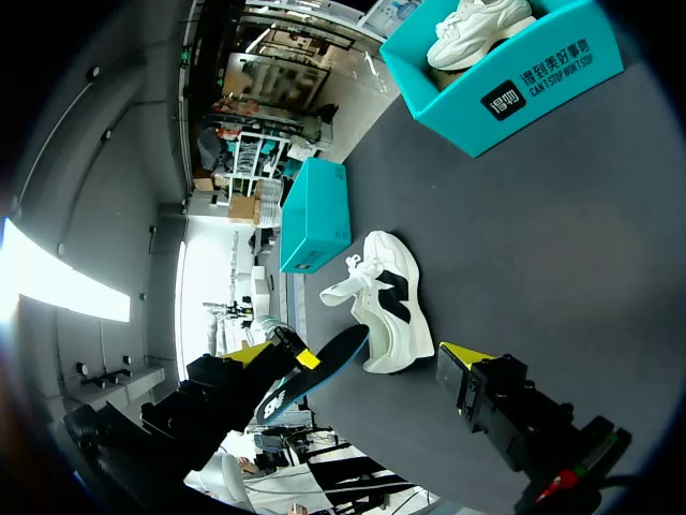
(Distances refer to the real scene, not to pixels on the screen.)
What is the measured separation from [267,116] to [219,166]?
1.291 metres

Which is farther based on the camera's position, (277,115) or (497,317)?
(277,115)

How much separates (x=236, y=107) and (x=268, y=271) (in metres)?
2.517

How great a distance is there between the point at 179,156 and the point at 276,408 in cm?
478.2

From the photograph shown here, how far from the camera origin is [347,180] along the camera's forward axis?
71.0 centimetres

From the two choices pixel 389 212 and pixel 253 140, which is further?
pixel 253 140

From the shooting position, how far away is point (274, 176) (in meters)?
3.838

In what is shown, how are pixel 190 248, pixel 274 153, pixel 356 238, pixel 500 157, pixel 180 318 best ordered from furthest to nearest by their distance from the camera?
pixel 190 248 > pixel 180 318 > pixel 274 153 > pixel 356 238 > pixel 500 157

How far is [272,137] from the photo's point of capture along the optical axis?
9.343 ft

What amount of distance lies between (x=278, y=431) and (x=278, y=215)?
2728 millimetres

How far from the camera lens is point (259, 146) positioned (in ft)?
9.622

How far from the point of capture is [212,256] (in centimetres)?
414.9

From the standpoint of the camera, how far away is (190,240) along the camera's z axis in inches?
156.85

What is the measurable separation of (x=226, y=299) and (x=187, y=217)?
7.138 ft

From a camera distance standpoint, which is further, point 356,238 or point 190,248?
point 190,248

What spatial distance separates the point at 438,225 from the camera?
0.380 metres

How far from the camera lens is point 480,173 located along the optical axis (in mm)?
301

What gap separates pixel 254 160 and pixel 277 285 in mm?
2712

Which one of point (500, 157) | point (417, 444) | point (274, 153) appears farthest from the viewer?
point (274, 153)

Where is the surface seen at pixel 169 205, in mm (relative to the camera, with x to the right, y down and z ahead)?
(-4354, -1364, 3732)

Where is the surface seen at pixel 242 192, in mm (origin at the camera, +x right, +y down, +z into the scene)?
(-2533, -1579, 4321)

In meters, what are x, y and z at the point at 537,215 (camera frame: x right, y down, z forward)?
(0.237, -0.065, 0.222)

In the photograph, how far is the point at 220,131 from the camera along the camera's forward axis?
2.407 meters
